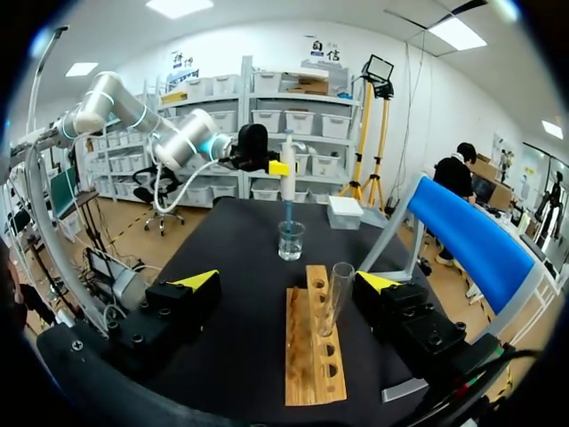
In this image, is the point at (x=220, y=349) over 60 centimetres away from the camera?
no
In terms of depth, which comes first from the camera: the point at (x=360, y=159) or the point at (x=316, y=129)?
the point at (x=360, y=159)
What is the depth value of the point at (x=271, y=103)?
199 centimetres
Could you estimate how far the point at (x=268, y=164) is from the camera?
40 centimetres
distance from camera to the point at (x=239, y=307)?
32 centimetres
